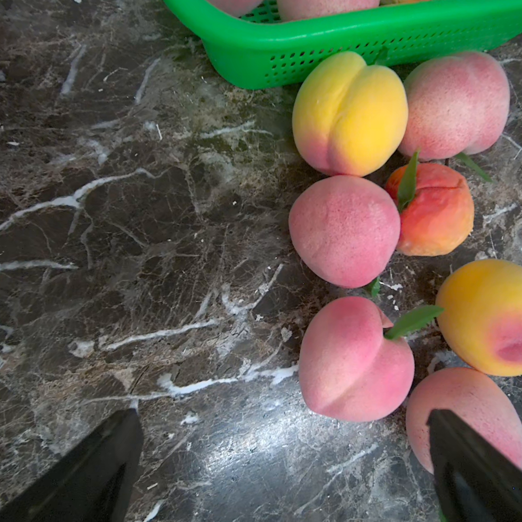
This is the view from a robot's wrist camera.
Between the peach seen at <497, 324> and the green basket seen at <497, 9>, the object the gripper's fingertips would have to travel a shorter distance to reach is the peach.
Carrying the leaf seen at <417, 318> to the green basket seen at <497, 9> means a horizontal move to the right in the frame.
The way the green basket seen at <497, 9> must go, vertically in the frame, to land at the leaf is down.
